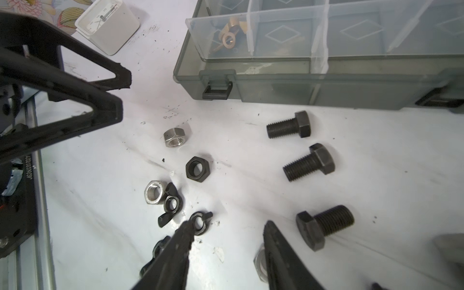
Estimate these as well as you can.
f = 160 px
**In the camera view, does sliding the black bolt at pixel (297, 125) away from the black hex nut at pixel (195, 160) mean moving it left or right?**
right

**Suppose the picture is mirrored top-to-bottom. Is the black bolt at pixel (297, 125) then to the left or right of the black hex nut at pixel (195, 160)?**
right

